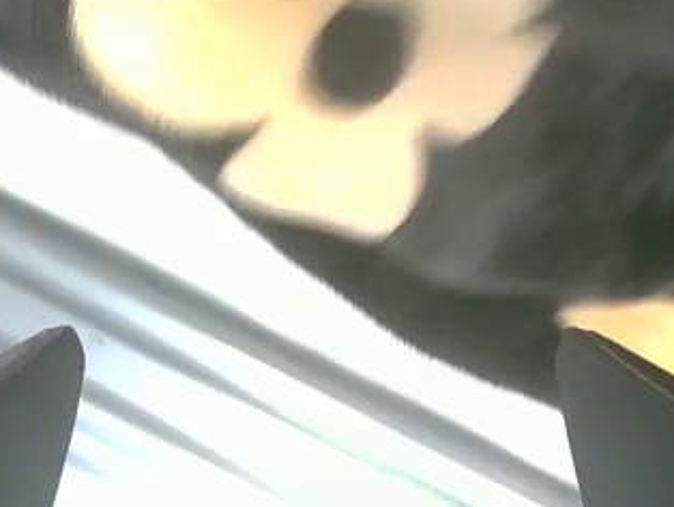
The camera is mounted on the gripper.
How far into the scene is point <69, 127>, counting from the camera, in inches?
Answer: Around 11 in.
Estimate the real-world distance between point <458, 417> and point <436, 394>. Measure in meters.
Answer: approx 0.01 m
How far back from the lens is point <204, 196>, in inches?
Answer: Its depth is about 11 in.
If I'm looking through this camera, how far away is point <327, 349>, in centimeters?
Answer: It's 29 cm away.
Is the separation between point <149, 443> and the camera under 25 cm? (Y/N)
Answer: N
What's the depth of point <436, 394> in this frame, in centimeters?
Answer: It's about 29 cm away.
